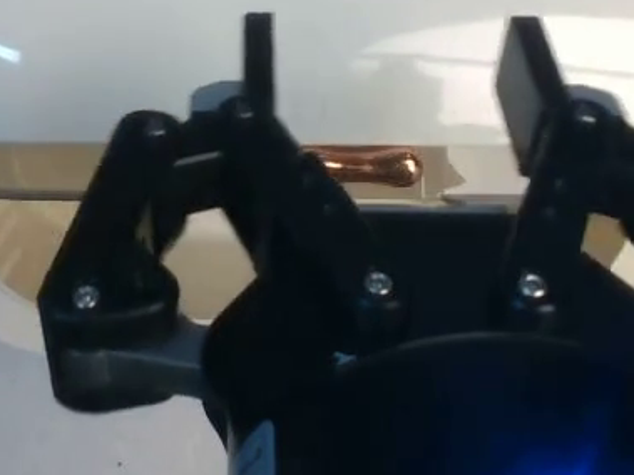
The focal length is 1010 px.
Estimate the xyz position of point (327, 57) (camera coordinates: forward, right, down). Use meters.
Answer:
(0.317, 0.003, -0.056)

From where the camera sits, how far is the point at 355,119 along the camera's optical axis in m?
0.321

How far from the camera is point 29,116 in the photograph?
31.0 centimetres

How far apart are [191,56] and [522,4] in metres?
0.106

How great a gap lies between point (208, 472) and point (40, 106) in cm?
38.1

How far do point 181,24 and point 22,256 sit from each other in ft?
0.777

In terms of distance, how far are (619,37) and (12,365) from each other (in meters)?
0.421

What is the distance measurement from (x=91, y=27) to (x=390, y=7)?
0.093 m

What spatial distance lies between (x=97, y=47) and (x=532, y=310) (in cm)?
21.1

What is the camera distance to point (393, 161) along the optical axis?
12.87 inches

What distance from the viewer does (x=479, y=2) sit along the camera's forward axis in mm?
322

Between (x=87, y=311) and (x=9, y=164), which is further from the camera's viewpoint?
(x=9, y=164)

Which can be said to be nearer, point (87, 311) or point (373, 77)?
point (87, 311)

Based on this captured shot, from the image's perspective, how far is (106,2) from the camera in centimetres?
30.7

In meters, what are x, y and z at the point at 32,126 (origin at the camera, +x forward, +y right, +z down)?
(0.311, -0.088, -0.035)

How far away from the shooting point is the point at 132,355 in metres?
0.156

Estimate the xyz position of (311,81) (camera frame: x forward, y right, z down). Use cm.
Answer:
(31.7, -0.2, -4.9)

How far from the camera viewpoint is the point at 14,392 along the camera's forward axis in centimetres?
61.6

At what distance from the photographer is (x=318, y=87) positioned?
31.8 centimetres

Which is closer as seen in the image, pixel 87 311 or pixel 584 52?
pixel 87 311

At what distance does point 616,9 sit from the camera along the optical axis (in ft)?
1.093
